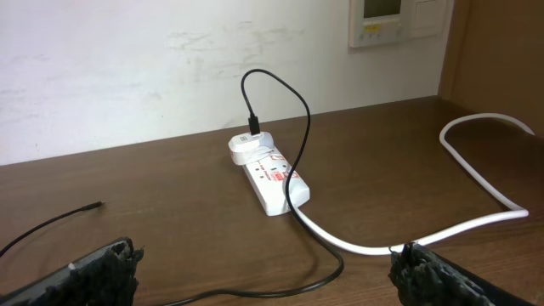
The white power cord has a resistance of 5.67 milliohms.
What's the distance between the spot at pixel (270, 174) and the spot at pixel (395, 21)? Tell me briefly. Straight line: 44.2cm.
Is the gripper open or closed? It is open.
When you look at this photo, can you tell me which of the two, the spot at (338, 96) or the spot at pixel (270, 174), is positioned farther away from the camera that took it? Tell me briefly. Farther: the spot at (338, 96)
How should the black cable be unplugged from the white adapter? Hold the adapter steady and pull the cable out by its connector rather than by the cord.
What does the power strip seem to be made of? It seems to be made of hard white plastic.
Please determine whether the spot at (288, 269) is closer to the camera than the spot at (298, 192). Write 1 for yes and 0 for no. 1
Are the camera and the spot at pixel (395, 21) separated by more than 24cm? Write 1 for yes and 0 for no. 1
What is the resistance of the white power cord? 5.67 milliohms
